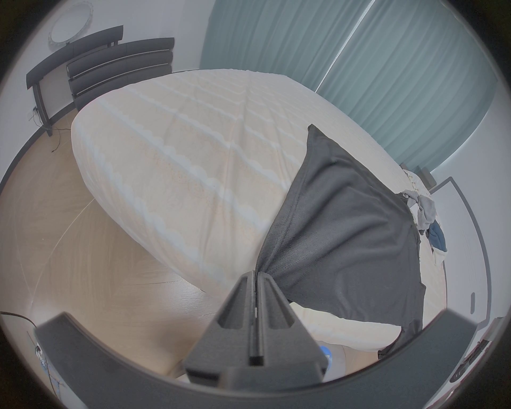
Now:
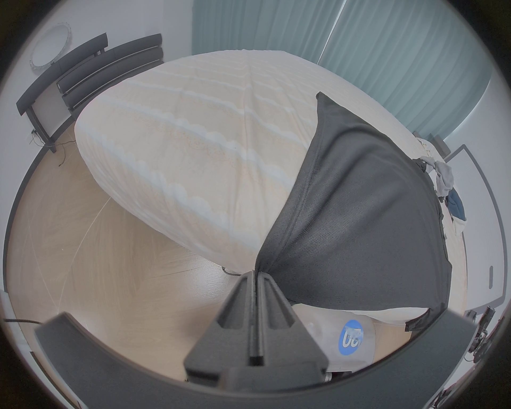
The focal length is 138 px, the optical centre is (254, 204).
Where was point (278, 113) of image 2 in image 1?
[263, 149]
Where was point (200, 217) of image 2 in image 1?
[175, 249]
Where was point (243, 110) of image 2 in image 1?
[230, 144]
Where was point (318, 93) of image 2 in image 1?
[310, 125]
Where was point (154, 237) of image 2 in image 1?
[134, 245]
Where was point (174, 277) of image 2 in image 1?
[150, 288]
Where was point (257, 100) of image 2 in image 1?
[246, 133]
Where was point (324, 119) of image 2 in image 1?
[307, 158]
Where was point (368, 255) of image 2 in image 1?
[328, 294]
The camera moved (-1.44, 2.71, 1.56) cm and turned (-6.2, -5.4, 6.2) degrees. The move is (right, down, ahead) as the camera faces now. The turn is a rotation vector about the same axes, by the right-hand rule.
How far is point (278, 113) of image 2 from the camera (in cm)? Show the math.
In image 1: (263, 149)
Lens distortion: too large to triangulate
Estimated depth ≈ 19.9 cm
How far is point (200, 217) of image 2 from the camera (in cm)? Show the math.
In image 1: (175, 249)
Lens distortion: too large to triangulate
Estimated depth ≈ 12.0 cm
